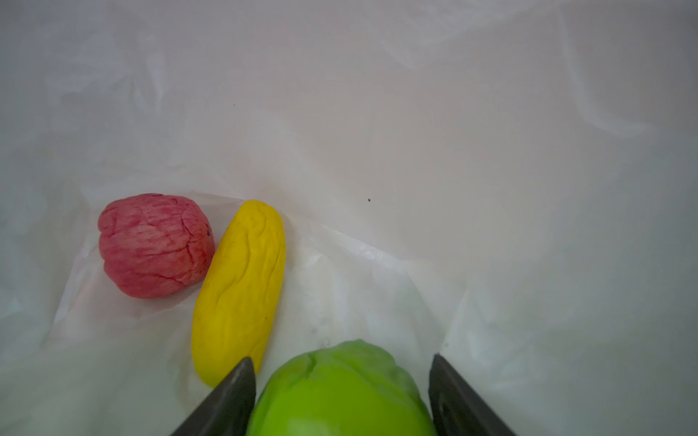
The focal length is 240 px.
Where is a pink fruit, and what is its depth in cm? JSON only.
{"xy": [155, 246], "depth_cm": 16.4}
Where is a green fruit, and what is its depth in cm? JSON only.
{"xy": [340, 393], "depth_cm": 7.3}
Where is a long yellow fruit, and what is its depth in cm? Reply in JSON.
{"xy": [240, 287], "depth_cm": 15.6}
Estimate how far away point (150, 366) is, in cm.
15.5
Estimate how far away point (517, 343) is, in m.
0.18
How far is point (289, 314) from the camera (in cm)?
18.2
